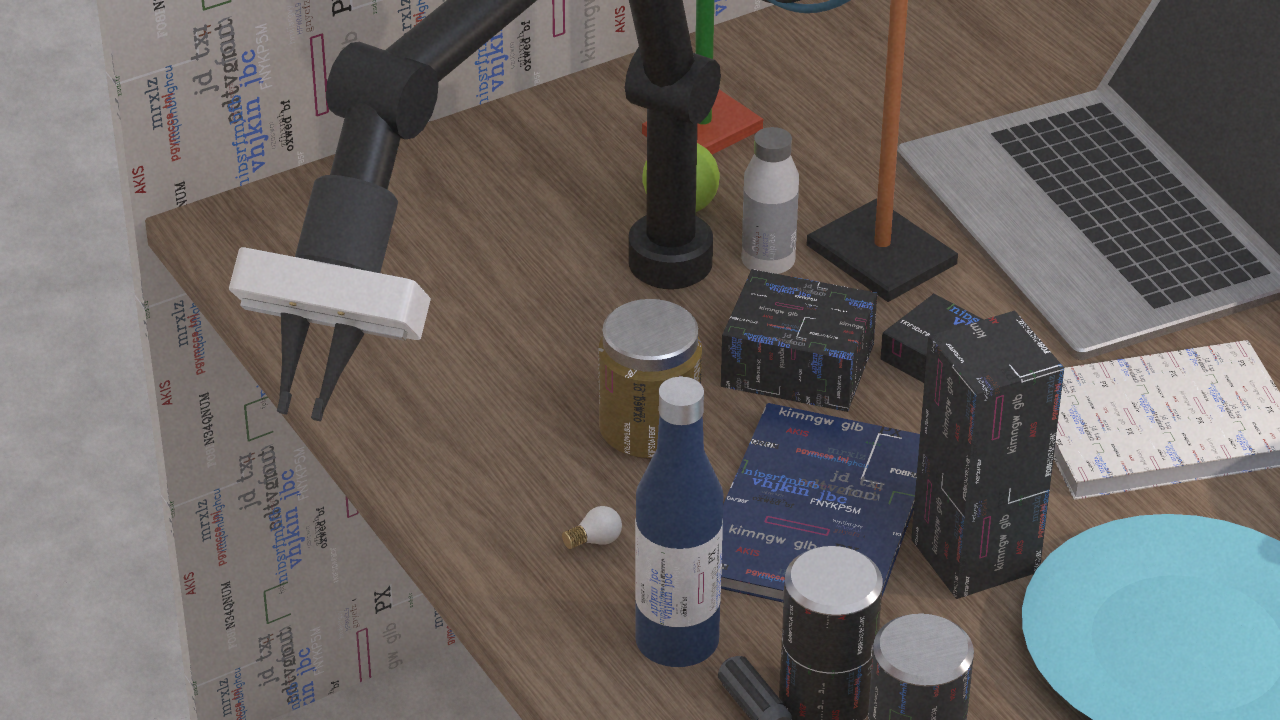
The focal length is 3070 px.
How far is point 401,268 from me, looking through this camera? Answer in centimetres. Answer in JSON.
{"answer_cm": 251}
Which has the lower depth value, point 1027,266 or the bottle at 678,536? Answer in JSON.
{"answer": "bottle at 678,536"}
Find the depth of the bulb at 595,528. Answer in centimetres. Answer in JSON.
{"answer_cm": 224}
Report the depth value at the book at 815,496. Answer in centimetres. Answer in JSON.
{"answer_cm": 228}
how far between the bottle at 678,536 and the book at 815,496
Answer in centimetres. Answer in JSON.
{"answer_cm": 23}
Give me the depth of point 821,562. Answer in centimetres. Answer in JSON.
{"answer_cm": 207}
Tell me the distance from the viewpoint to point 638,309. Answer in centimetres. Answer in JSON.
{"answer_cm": 231}
